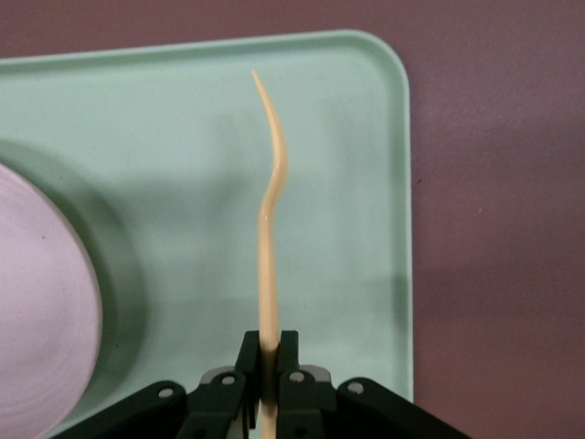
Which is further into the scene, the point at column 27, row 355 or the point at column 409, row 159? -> the point at column 27, row 355
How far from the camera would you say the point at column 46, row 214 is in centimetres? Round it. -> 21 cm
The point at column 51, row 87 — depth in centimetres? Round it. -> 21 cm
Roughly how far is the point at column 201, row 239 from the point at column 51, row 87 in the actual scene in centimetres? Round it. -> 12 cm
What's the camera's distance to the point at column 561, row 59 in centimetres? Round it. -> 19 cm
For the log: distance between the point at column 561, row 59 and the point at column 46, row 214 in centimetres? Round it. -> 31 cm
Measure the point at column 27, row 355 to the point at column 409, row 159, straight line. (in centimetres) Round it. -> 27 cm
